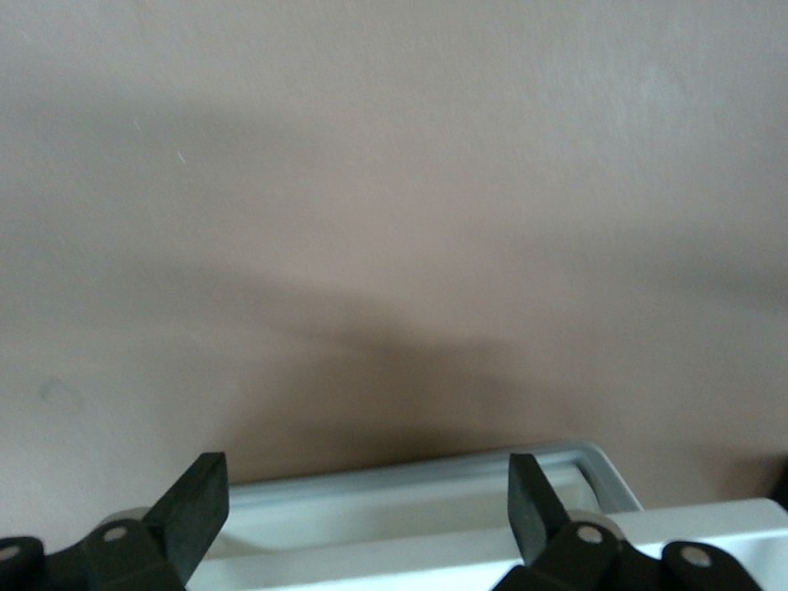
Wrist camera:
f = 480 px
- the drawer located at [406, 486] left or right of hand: Right
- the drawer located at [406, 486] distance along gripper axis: 13.3 centimetres
